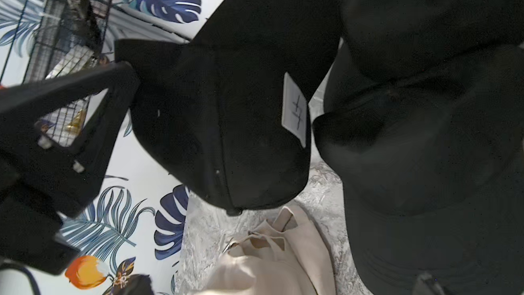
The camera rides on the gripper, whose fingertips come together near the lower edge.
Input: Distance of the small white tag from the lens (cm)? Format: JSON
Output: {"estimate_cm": 22.9}
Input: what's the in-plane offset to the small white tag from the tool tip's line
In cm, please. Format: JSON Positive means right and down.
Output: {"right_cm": 0.7, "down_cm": -0.5}
